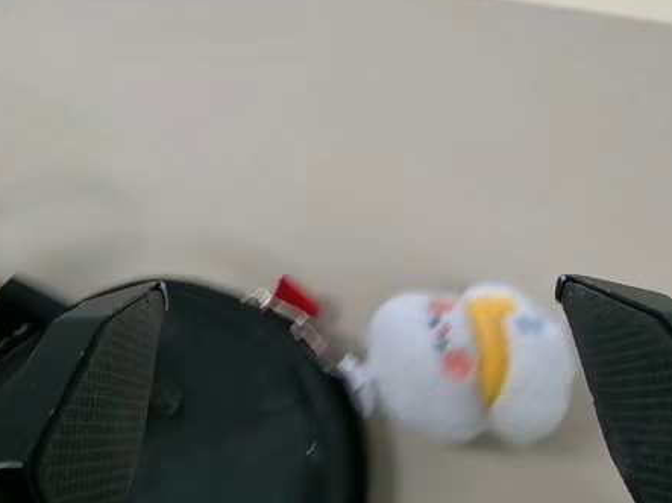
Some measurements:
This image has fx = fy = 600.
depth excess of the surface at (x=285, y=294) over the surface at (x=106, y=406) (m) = 0.18
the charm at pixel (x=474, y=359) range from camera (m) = 0.19
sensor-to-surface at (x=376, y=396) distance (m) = 0.22
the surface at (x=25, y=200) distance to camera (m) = 0.35
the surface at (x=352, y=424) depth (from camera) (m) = 0.21
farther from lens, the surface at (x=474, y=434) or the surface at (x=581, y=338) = surface at (x=474, y=434)
